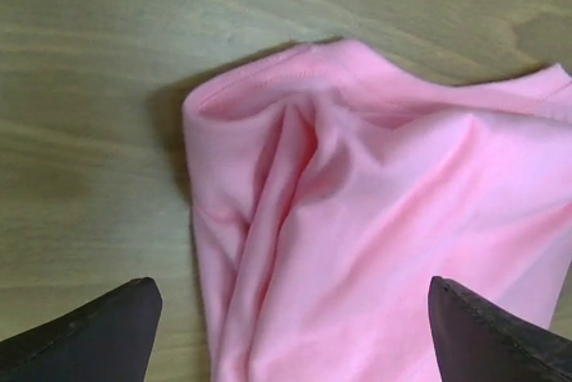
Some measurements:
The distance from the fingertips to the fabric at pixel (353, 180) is 66 mm.
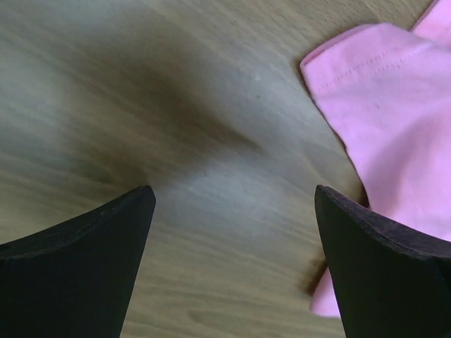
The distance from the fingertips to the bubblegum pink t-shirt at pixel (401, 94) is 121 mm.
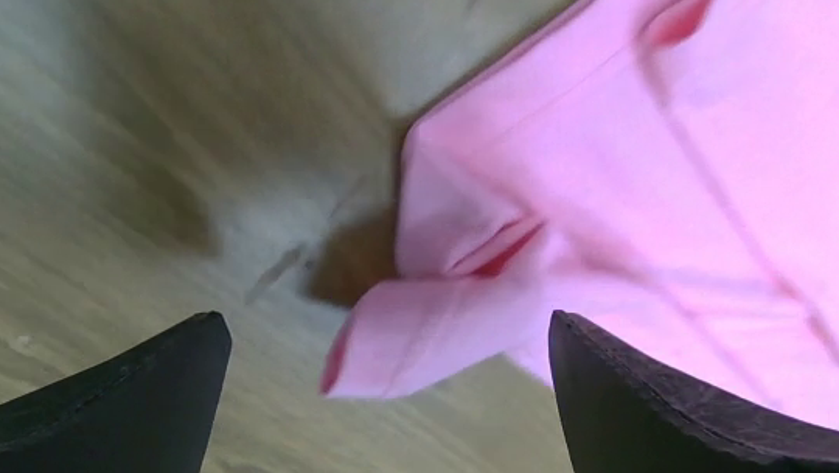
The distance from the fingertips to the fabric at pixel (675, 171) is 107 mm.
